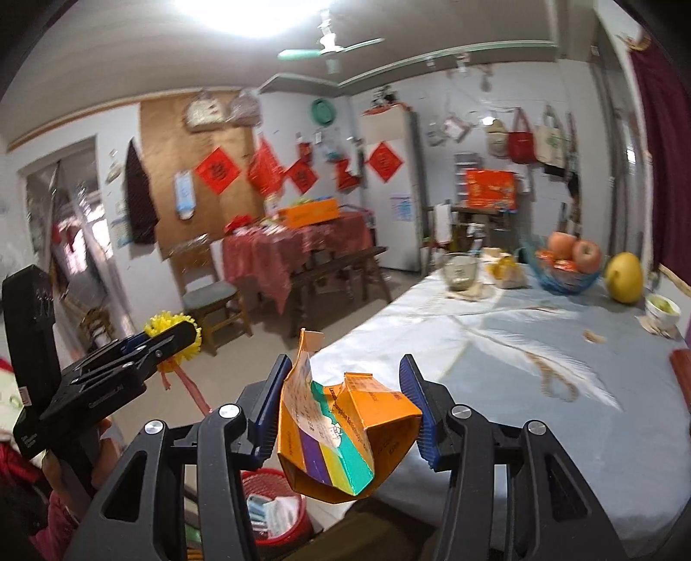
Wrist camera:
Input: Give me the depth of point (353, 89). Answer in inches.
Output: 93.1in.
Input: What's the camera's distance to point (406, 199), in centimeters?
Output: 244.7cm.
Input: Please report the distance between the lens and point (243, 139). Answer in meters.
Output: 2.027m.
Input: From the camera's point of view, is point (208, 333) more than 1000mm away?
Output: Yes.
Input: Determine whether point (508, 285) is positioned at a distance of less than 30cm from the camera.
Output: No.
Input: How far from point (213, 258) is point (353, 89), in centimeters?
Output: 238.9cm.
